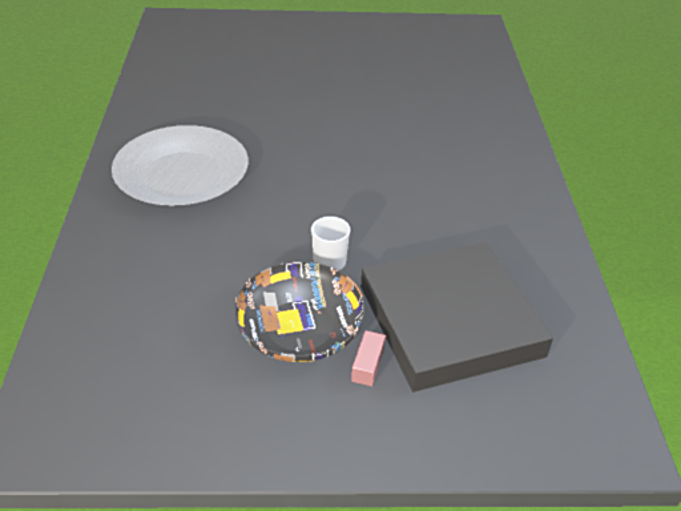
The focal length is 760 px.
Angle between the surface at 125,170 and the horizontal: 30°
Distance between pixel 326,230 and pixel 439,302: 0.18 m
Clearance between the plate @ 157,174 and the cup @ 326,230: 0.16 m
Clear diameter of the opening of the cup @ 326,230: 0.04 m
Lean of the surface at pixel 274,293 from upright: 61°
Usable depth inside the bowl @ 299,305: 0.03 m
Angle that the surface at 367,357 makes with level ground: 0°
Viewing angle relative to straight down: 47°
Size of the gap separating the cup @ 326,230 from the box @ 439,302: 0.04 m
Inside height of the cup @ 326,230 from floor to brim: 0.05 m
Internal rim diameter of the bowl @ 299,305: 0.15 m
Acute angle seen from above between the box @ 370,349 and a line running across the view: 74°
